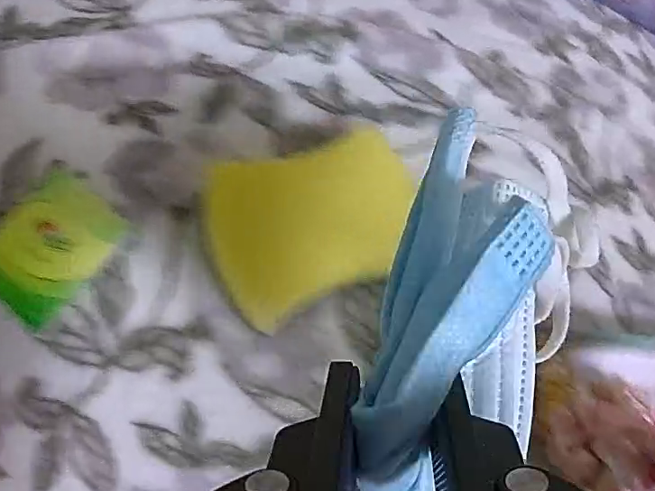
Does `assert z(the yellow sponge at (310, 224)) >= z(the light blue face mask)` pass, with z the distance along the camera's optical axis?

yes

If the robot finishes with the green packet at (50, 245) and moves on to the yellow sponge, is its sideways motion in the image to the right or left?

right

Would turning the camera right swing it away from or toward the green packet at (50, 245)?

away from

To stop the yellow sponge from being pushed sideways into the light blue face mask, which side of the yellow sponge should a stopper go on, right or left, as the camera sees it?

right

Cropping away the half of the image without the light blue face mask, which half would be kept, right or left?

right

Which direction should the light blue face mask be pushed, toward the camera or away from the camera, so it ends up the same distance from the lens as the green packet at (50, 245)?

away from the camera

